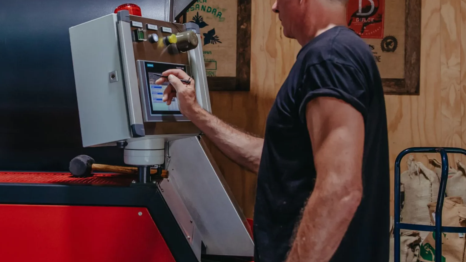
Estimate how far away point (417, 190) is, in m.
3.100
